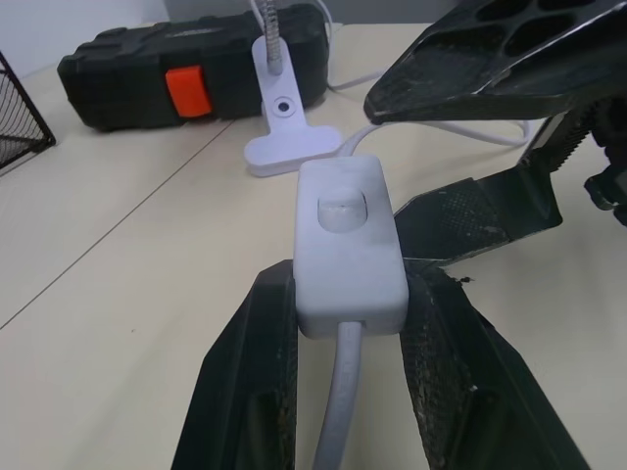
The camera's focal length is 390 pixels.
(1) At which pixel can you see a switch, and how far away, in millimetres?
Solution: [348, 240], 88 millimetres
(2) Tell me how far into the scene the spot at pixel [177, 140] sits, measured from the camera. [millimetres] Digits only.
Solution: 356
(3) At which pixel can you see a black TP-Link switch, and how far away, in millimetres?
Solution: black TP-Link switch not found
